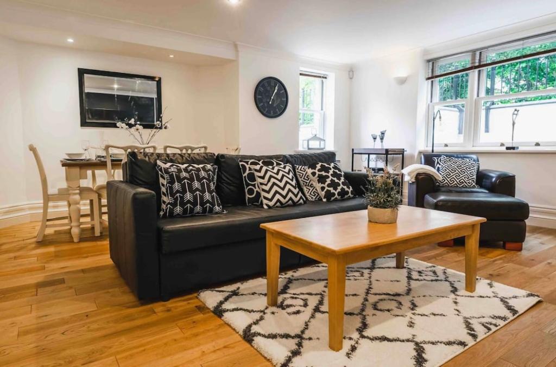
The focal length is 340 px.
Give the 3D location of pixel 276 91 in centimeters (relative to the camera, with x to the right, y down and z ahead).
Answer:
(-3, -141, 526)

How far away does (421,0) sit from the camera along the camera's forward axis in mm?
3451

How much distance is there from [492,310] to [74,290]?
2.51 metres

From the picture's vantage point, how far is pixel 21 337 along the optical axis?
1.65 meters

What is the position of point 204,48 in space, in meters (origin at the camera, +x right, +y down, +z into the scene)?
(-0.99, -1.83, 4.64)

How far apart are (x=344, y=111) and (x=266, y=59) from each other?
176 centimetres

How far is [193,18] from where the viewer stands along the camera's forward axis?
12.8 feet

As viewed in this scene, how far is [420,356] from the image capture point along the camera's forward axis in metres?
1.47

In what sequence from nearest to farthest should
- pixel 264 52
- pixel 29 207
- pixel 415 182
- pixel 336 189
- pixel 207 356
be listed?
1. pixel 207 356
2. pixel 336 189
3. pixel 415 182
4. pixel 29 207
5. pixel 264 52

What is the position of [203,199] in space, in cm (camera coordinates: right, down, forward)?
(-52, 11, 238)

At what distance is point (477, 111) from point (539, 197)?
4.34ft

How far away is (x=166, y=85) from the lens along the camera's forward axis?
5.12 m

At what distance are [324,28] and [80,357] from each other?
4108 mm

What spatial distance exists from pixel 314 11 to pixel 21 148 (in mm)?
3855

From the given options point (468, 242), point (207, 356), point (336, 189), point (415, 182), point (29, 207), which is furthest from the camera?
point (29, 207)

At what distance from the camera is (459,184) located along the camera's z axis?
3801 millimetres

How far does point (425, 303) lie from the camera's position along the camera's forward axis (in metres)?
1.99

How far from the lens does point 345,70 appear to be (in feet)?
19.9

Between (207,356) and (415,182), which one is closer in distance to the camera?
(207,356)

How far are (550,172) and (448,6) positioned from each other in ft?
7.17

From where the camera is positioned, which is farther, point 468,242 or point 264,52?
point 264,52

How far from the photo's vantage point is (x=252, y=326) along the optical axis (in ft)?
5.66
